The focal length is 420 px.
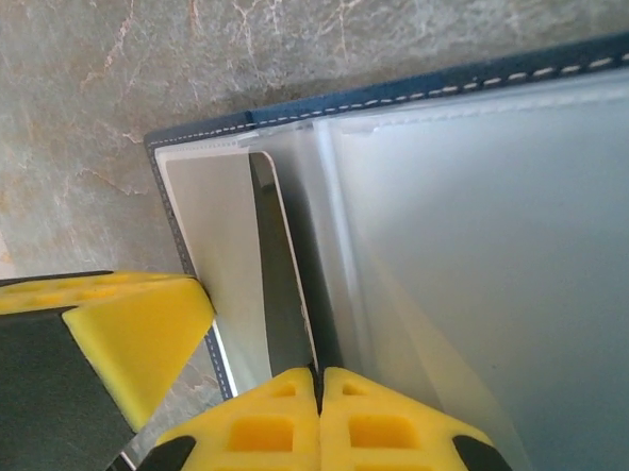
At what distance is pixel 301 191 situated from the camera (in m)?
0.09

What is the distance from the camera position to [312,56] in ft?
0.26

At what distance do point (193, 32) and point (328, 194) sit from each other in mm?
55

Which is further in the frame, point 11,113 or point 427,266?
point 11,113

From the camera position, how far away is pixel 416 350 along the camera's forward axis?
0.08 metres

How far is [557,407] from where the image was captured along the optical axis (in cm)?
6.5

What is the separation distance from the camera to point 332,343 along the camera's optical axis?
101mm

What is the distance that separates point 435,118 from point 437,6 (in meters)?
0.02

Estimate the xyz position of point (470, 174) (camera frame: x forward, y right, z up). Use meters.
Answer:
(0.062, 0.023, 0.009)

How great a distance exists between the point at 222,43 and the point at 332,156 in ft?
0.13

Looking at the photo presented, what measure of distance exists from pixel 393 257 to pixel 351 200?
0.044 ft

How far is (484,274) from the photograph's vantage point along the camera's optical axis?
66 millimetres

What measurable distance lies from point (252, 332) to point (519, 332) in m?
0.08

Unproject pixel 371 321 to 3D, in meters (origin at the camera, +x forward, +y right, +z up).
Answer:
(0.088, 0.012, -0.018)

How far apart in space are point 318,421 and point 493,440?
0.04 metres

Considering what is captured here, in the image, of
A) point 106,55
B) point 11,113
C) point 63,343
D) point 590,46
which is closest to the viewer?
point 590,46

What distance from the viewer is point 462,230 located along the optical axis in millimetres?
65

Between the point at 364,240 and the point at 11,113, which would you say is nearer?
the point at 364,240

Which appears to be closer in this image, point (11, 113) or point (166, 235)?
point (166, 235)

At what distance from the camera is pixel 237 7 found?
8.8 cm

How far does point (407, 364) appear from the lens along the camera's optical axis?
86 mm

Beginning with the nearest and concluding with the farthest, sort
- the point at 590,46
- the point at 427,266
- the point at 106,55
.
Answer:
1. the point at 590,46
2. the point at 427,266
3. the point at 106,55

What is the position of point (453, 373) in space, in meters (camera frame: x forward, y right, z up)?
(0.078, 0.026, -0.026)
